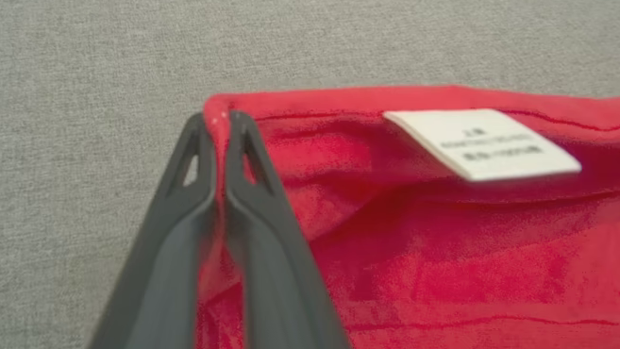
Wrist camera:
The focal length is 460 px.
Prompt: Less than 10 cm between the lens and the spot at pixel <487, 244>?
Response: No.

